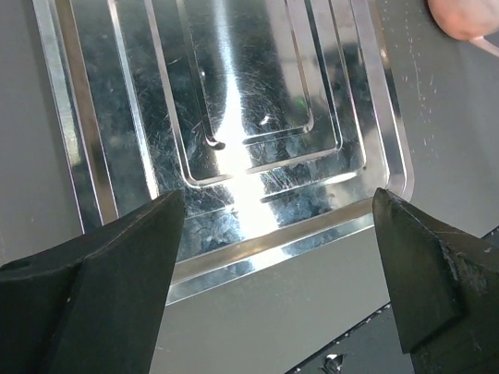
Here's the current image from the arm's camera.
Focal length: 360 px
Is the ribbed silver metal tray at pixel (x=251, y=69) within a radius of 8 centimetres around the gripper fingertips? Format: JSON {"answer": false}
